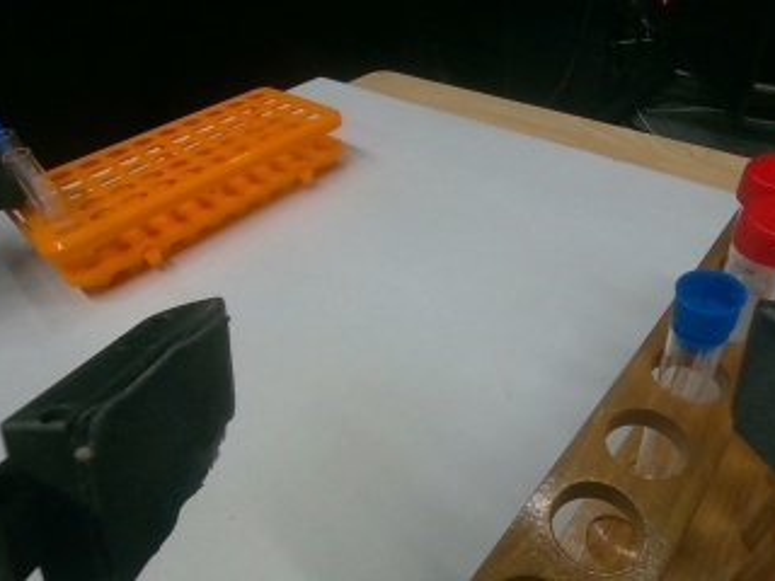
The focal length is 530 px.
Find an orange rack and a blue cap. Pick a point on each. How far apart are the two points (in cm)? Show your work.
Orange rack: pixel (151, 192), depth ~ 36.9 cm
Blue cap: pixel (708, 289), depth ~ 13.6 cm
Gap across the image ~ 27.6 cm
Depth gap = 36.9 - 13.6 = 23.3 cm
Straight-line distance = sqrt(gap across the image**2 + depth gap**2) = sqrt(27.6**2 + 23.3**2) = 36.1 cm
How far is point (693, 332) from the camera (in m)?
0.135
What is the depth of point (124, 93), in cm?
84.1
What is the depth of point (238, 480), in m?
0.245
